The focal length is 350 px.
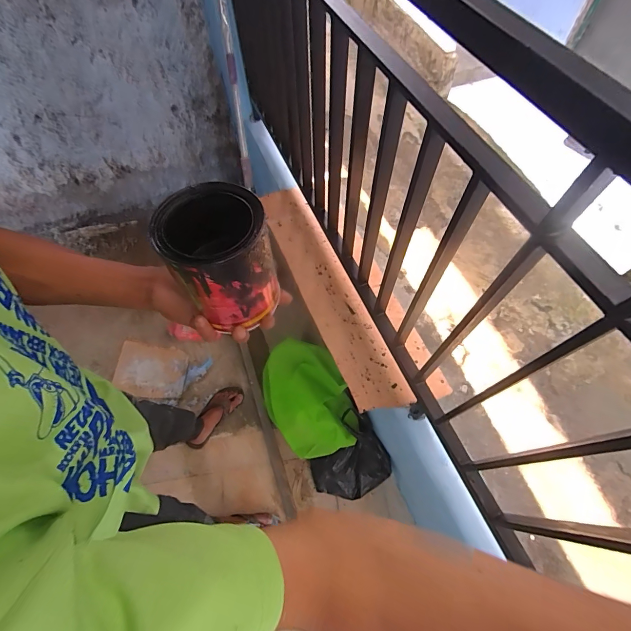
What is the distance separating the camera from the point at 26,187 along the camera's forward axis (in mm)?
1648

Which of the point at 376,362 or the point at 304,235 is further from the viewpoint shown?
the point at 304,235

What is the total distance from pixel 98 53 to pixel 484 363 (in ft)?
6.75

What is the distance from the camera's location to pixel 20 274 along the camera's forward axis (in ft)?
1.33

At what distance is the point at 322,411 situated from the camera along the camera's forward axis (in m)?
1.12

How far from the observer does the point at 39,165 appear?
1.60 meters

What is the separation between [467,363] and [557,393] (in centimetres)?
38.7

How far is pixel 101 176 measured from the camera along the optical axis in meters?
1.75

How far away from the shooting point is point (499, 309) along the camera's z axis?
1673 millimetres

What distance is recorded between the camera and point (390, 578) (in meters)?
0.26

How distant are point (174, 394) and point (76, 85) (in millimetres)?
1305

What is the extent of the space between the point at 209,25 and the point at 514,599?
1.82m

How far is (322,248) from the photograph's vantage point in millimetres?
1197

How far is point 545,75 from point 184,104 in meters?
1.69

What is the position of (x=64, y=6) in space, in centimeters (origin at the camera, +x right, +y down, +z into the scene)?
(-88.0, -108.3, 122.3)

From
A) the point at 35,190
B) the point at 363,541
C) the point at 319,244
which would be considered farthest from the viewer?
the point at 35,190

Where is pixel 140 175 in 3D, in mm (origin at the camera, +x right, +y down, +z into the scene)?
(-926, -740, 1853)

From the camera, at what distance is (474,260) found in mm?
1878

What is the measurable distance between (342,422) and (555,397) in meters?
1.04

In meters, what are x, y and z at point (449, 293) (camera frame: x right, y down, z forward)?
(0.665, -0.108, 1.736)

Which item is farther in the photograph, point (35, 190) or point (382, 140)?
point (35, 190)

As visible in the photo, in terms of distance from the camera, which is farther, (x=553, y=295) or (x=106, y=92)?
(x=553, y=295)

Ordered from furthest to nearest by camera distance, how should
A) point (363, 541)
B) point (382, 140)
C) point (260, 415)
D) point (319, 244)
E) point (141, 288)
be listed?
1. point (260, 415)
2. point (319, 244)
3. point (382, 140)
4. point (141, 288)
5. point (363, 541)
